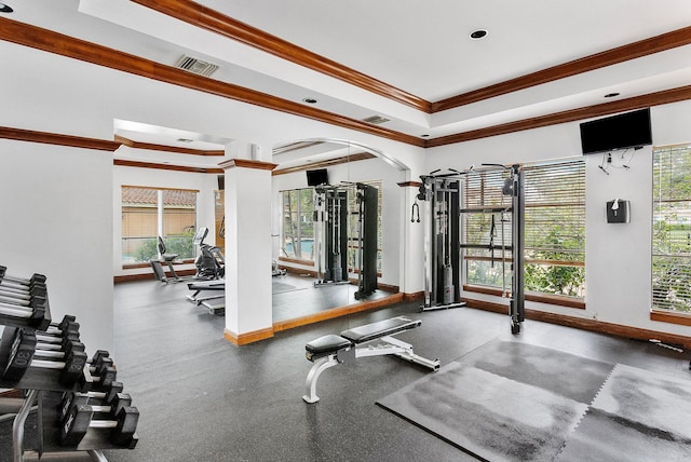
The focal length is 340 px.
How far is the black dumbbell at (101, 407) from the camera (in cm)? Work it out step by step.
Endpoints: (60, 405), (132, 404)
Real span ≈ 34.5 cm
Span in the image = sqrt((132 - 60)^2 + (405 - 404)^2) = 72 px
Depth = focal length * real span / span in the image = 340 * 34.5 / 72 = 162.9 cm
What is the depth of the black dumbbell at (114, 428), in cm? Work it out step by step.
Endpoints: (61, 427), (136, 429)
Real span ≈ 33.8 cm
Span in the image = sqrt((136 - 61)^2 + (429 - 427)^2) = 75 px
Depth = focal length * real span / span in the image = 340 * 33.8 / 75 = 153.2 cm
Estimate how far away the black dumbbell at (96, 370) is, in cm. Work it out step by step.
Endpoints: (98, 349), (98, 390)
Real span ≈ 21.4 cm
Span in the image = 390 - 349 = 41 px
Depth = focal length * real span / span in the image = 340 * 21.4 / 41 = 177.5 cm
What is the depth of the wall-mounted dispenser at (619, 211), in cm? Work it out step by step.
Endpoints: (618, 198), (618, 223)
Real span ≈ 29.8 cm
Span in the image = 223 - 198 = 25 px
Depth = focal length * real span / span in the image = 340 * 29.8 / 25 = 405.3 cm
